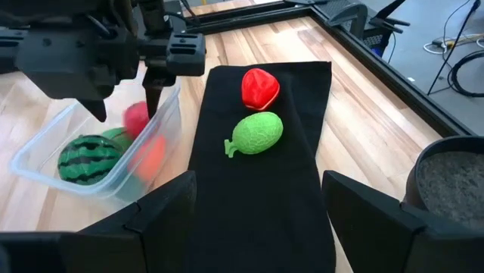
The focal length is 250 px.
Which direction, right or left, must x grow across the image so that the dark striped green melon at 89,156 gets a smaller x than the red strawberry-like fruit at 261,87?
Right.

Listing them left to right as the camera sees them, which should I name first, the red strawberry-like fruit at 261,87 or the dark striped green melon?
The dark striped green melon.

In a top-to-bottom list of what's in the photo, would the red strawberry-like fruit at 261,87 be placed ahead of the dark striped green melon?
Yes.

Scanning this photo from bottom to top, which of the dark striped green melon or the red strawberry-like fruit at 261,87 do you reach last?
The red strawberry-like fruit.

